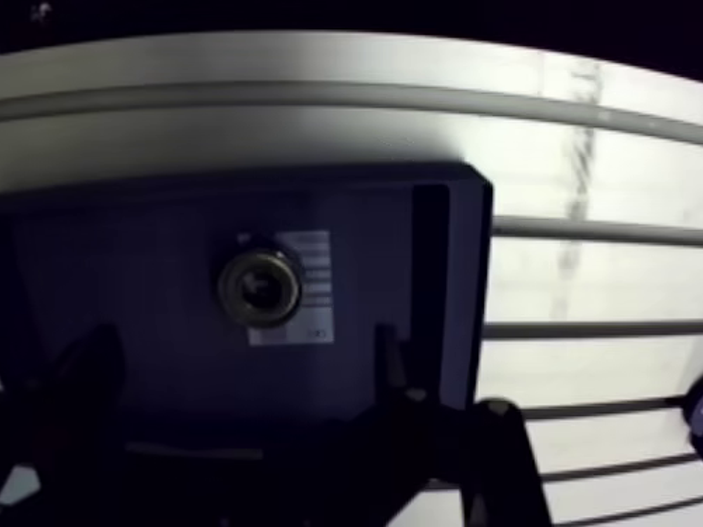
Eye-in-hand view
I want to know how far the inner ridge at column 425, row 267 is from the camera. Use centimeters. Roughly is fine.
21cm
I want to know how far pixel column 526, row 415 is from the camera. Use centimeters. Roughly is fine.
26cm
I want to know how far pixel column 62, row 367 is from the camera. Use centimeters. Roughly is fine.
13cm
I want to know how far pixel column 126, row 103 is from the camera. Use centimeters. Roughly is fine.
19cm
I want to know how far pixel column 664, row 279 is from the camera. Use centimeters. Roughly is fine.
23cm
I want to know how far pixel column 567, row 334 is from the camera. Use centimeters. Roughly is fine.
24cm
